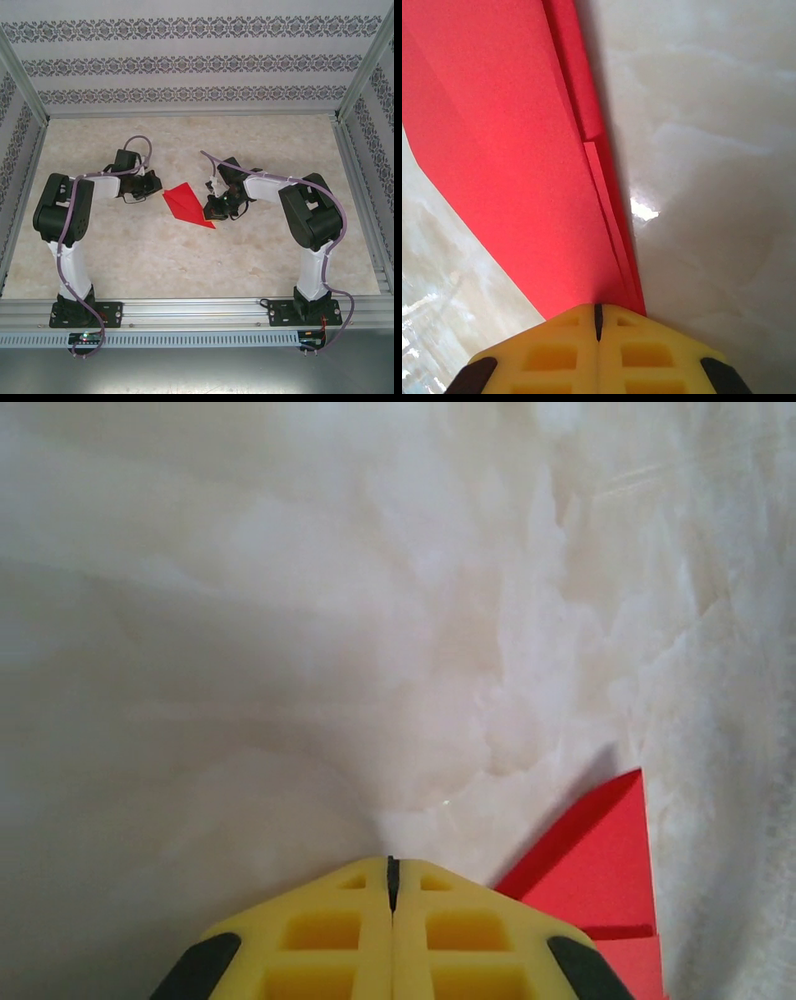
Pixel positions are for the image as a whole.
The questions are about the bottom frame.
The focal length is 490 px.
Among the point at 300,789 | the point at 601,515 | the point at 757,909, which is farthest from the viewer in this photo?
the point at 757,909

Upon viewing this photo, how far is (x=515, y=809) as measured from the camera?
122 mm

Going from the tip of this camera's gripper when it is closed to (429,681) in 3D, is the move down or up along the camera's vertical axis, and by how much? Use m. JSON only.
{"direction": "up", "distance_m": 0.039}

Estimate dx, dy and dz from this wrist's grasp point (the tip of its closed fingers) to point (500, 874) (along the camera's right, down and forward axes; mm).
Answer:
(27, 7, 27)

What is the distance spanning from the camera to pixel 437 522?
0.321ft

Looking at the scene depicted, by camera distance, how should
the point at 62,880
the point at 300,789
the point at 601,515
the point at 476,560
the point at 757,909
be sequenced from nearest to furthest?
1. the point at 62,880
2. the point at 300,789
3. the point at 476,560
4. the point at 601,515
5. the point at 757,909

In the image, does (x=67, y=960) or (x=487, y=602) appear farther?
(x=487, y=602)

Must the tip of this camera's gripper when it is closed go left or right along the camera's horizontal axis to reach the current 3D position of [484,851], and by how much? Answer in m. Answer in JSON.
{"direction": "right", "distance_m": 0.022}

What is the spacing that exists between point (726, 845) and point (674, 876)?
57 millimetres

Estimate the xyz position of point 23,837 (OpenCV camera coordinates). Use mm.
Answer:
(-46, 16, 60)

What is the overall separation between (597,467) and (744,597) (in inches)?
4.98

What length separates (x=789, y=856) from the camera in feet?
0.980

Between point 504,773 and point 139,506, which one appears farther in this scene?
point 504,773

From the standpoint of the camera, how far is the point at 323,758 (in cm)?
8.6

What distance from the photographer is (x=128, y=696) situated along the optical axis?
66mm

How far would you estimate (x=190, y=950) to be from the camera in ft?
0.200

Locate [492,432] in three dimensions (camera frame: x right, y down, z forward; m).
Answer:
(0.023, -0.059, 0.106)

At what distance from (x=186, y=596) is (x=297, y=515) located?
2.3 cm

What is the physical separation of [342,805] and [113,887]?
3.8 centimetres

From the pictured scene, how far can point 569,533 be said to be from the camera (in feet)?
0.413

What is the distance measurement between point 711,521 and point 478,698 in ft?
0.465

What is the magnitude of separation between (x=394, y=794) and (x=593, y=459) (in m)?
0.105

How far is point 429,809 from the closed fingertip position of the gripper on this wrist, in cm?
1.7

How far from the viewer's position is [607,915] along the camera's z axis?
0.141 m

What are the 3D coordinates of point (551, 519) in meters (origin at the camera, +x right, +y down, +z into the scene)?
(0.040, -0.046, 0.121)

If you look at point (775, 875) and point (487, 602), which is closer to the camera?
point (487, 602)

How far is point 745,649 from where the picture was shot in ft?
0.712
